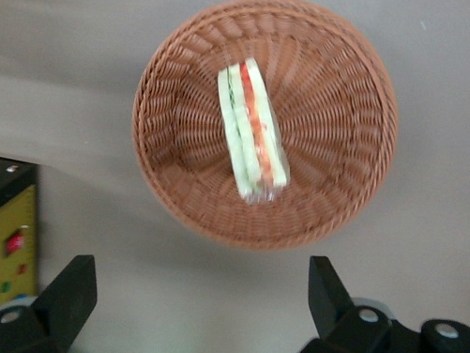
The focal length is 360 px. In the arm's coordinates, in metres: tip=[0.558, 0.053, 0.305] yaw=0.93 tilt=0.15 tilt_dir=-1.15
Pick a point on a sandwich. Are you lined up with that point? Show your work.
Sandwich: pixel (251, 130)
Spot straight below the gripper: (234, 134)
Error right in the image ~ 0.018 m
Error up in the image ~ 0.005 m
Image right, in the arm's axes = (cos(yaw), sin(yaw)) = (cos(0.93), sin(0.93)) = (0.598, 0.802)
Image up, in the arm's axes = (-sin(yaw), cos(yaw)) = (-0.802, 0.598)
Move = error right * image right + error up * image up = 0.018 * (0.598, 0.802) + 0.005 * (-0.802, 0.598) = (0.007, 0.017) m
New position = tip + move = (0.558, 0.053) + (0.007, 0.017) = (0.565, 0.070) m
Length of the move = sqrt(0.007**2 + 0.017**2) = 0.018 m
Lined up (within 0.02 m)? 0.018 < 0.02, so yes
